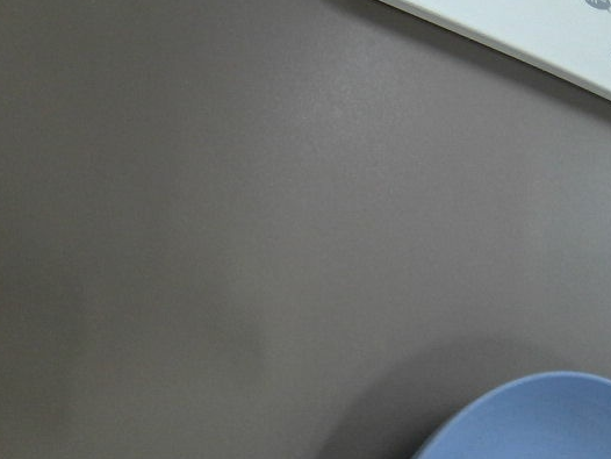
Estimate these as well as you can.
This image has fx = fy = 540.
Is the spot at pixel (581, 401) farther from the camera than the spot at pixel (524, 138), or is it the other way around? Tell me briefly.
The spot at pixel (524, 138) is further.
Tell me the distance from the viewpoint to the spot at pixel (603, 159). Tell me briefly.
It's 32.7 cm away.
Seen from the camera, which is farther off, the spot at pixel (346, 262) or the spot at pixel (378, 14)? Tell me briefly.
The spot at pixel (378, 14) is the more distant one.
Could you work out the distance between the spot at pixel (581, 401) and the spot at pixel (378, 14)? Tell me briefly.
About 21.9 cm apart.
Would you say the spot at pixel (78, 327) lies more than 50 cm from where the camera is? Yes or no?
No
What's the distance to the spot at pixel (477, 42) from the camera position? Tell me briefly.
Somewhere near 30.8 cm.
